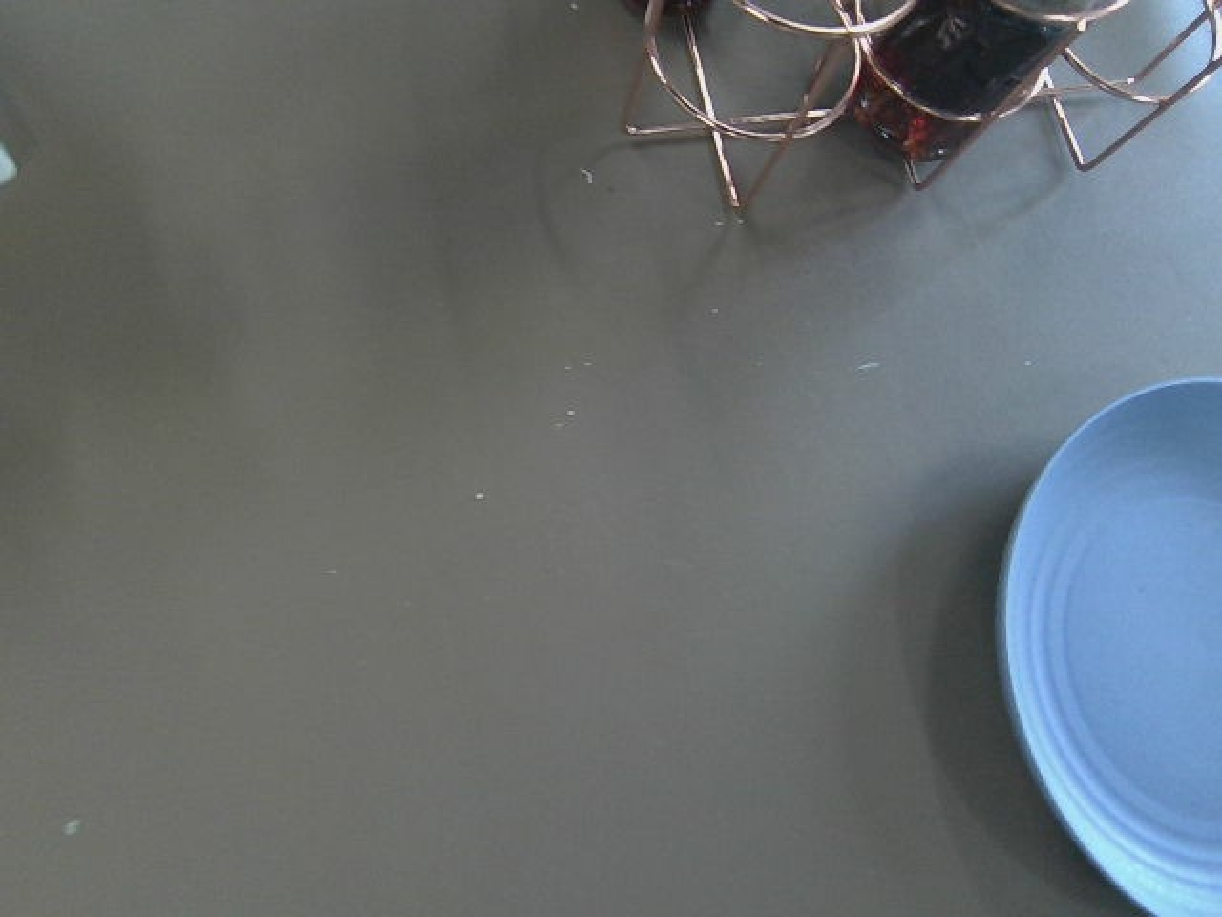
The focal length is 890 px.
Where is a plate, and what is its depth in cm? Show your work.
Location: (1110, 619)
Opposite edges: (1110, 407), (1110, 877)
Size in pixels = 877 - 407 = 470 px
True size ≈ 18.4 cm
Distance = focal length * true size / size in pixels = 890 * 18.4 / 470 = 34.8 cm
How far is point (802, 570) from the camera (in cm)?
35.8
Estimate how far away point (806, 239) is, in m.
0.39
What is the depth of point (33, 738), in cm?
29.8
